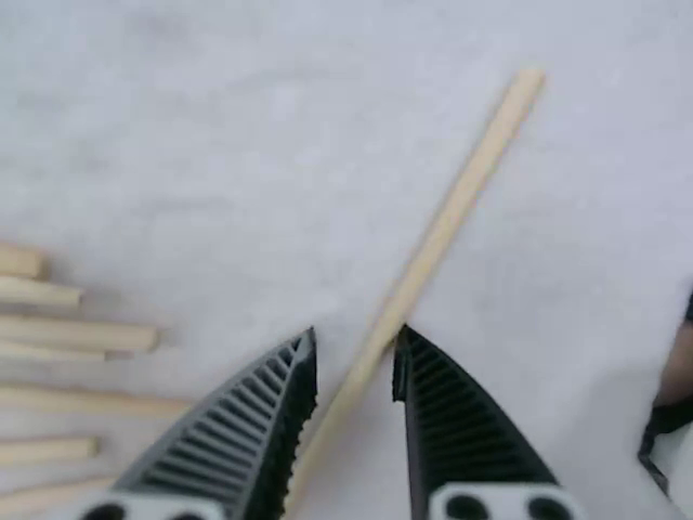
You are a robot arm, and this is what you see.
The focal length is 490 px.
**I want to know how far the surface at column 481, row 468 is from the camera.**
88 millimetres

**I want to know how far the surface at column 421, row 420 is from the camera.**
100 millimetres

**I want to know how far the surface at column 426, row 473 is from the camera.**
88 millimetres

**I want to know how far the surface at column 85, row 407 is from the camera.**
132 millimetres

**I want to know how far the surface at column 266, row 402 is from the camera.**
107 millimetres

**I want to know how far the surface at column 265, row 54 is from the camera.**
106 millimetres

